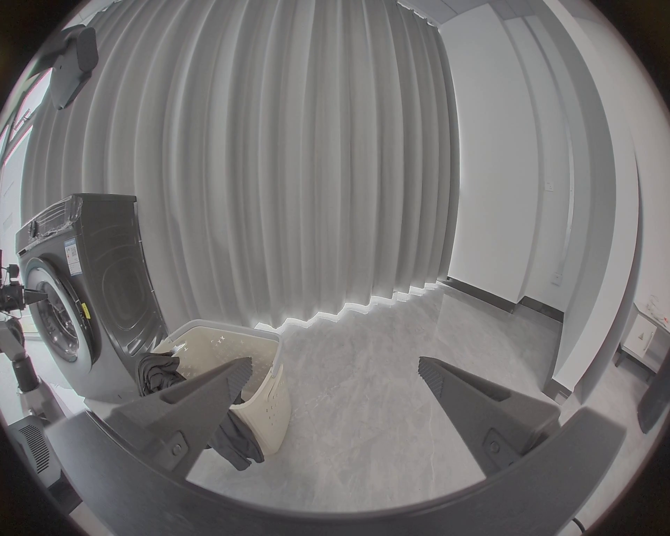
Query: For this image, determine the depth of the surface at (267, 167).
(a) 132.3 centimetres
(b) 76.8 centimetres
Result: b
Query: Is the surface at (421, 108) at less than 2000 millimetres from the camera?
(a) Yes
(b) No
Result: a
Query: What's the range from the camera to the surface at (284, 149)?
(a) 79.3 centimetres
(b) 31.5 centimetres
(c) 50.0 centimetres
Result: a
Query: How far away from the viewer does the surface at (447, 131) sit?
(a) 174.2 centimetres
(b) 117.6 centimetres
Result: b
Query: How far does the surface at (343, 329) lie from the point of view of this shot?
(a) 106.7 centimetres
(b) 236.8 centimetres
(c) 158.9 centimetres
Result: a
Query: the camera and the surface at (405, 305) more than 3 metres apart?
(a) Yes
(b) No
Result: b
